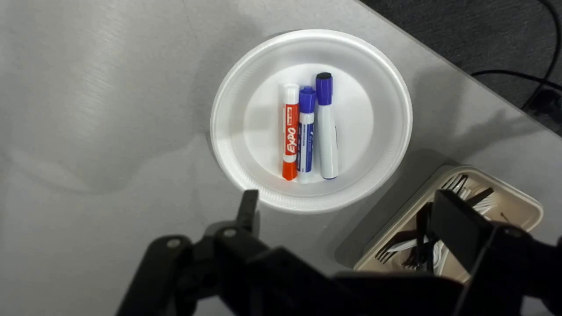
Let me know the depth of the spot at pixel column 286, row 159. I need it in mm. around 390 mm
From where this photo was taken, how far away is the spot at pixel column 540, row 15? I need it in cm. around 107.0 cm
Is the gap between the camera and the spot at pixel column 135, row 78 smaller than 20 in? yes
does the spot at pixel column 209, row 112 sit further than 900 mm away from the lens no
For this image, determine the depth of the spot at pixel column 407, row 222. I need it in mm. around 451 mm
